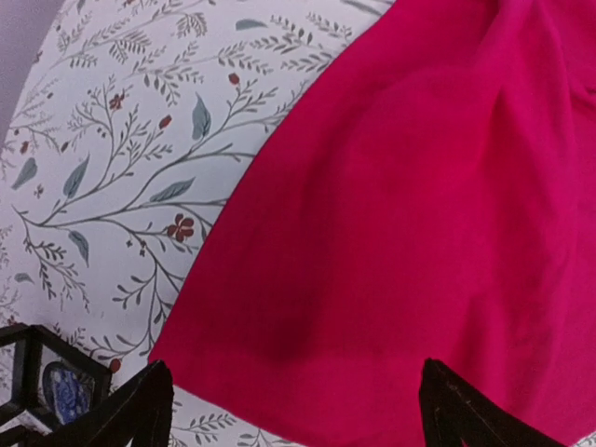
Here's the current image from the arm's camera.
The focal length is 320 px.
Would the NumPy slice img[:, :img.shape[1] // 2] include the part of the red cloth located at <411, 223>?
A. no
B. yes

A

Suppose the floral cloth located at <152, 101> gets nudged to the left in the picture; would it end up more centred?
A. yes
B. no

B

